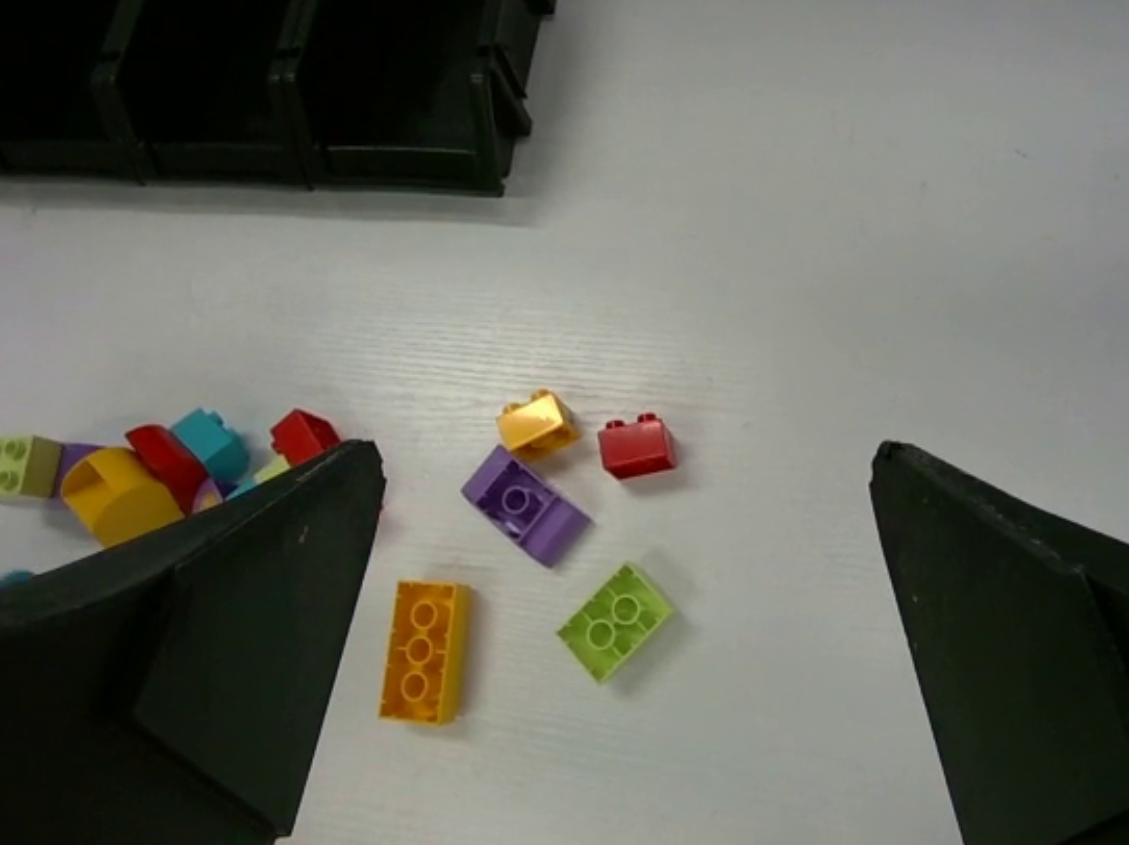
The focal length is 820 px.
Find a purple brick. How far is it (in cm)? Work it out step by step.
Pixel: (507, 492)
Endpoints: (477, 468), (570, 545)
Apparent span = sqrt((570 - 477)^2 + (545 - 468)^2) = 121 px
Real span ≈ 6.0 cm
Distance from the camera = focal length * real span / apparent span = 820 * 6.0 / 121 = 40.7 cm
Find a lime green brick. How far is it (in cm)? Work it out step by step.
Pixel: (625, 608)
Endpoints: (578, 658), (652, 585)
Apparent span = sqrt((652 - 578)^2 + (658 - 585)^2) = 104 px
Real span ≈ 4.7 cm
Distance from the camera = focal length * real span / apparent span = 820 * 4.7 / 104 = 37.1 cm
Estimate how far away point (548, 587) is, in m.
0.41
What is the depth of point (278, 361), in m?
0.48
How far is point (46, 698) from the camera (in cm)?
6.7
